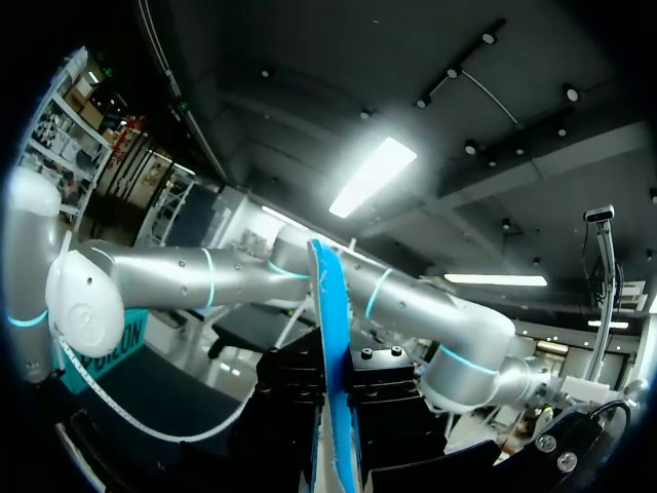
**is the point at (258, 221) nearer to camera compared to the point at (206, 125)
Reply YES or NO.**
NO.

**Can you tell how far the point at (222, 112) is from the camera? I need it in metres.**
Approximately 2.79 metres.

**Given 3 metres, is the point at (465, 136) nearer the camera than that? Reply YES or NO.**
YES.

**The point at (457, 147): less than 0.9 metres from camera? Reply YES or NO.**
NO.

